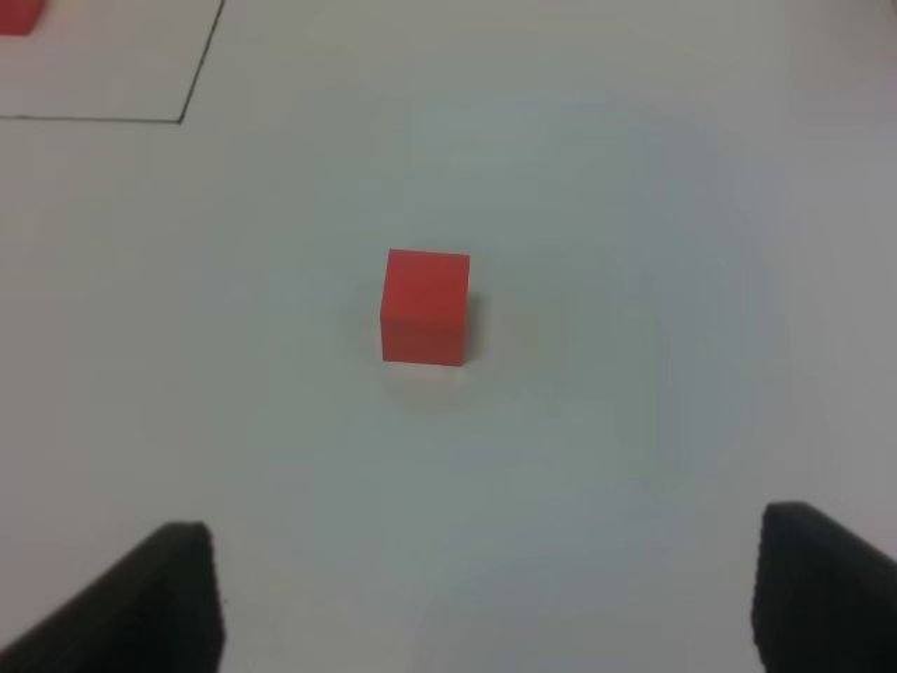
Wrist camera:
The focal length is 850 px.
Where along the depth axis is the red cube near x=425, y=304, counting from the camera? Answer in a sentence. I'd say 0.395 m.
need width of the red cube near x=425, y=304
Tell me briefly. roughly 0.041 m
